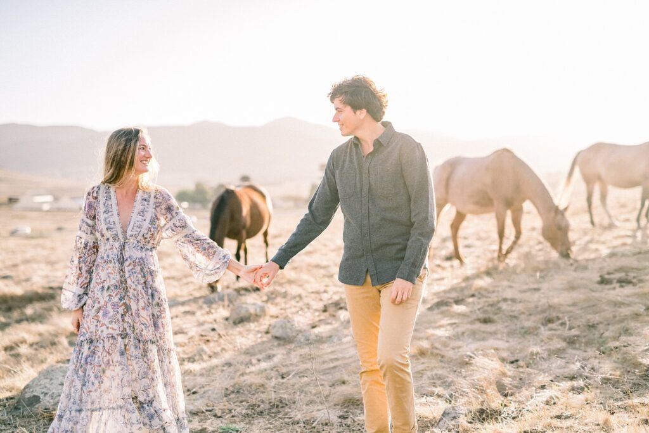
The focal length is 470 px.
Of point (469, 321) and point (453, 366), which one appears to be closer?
point (453, 366)

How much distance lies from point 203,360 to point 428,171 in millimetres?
3668

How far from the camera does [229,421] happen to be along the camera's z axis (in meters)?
3.65

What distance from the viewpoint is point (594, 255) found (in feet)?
28.2

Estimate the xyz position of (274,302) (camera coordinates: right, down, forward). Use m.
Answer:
(-0.78, 1.35, 7.45)

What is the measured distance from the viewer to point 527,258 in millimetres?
8648

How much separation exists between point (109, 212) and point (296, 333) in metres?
3.36

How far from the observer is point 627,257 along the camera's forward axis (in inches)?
303

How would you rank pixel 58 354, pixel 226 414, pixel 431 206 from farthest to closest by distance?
pixel 58 354 > pixel 226 414 > pixel 431 206

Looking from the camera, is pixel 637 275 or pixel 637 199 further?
pixel 637 199

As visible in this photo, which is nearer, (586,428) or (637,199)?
(586,428)

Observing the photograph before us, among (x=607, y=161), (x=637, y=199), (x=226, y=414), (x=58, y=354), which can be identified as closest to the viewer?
(x=226, y=414)

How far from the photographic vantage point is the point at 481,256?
10227 mm

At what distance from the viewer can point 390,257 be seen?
2.61 meters

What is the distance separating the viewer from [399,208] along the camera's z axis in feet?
8.58

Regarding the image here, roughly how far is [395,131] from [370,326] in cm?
112

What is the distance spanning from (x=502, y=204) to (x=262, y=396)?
6.58 metres

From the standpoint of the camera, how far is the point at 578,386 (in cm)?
358

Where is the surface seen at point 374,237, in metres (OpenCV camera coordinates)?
(0.28, 0.12, 2.63)

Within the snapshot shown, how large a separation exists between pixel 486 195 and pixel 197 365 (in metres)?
6.63

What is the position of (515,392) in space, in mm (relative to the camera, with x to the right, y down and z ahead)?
(1467, 1353, 3623)

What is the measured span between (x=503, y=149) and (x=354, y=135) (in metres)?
7.52

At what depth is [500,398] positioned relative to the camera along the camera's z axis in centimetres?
349
